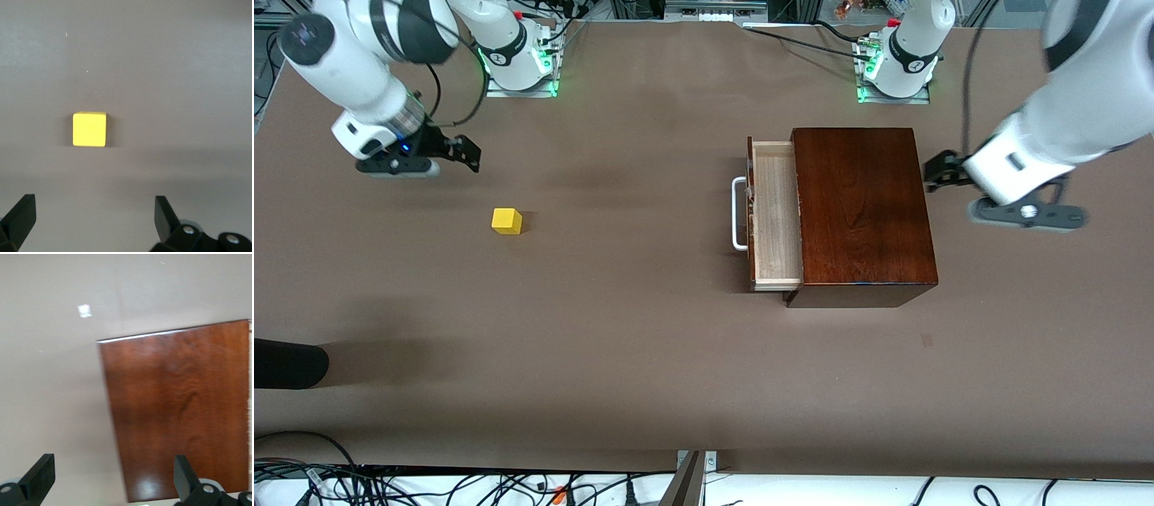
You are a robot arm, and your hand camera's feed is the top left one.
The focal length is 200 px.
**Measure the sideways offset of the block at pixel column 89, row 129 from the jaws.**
1.9 centimeters left

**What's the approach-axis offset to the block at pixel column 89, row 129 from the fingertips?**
14.8 centimeters

